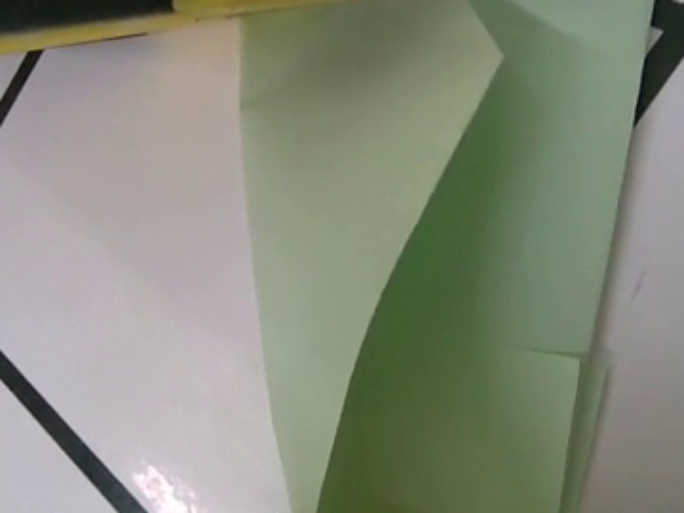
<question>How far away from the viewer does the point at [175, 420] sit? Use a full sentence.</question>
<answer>In camera coordinates, the point at [175, 420] has a depth of 11.5 cm.</answer>
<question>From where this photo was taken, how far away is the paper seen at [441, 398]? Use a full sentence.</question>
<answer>The paper seen at [441, 398] lies at roughly 9.9 cm from the camera.</answer>
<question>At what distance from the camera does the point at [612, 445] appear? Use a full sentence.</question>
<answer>The image puts the point at [612, 445] at a depth of 9.0 cm.</answer>
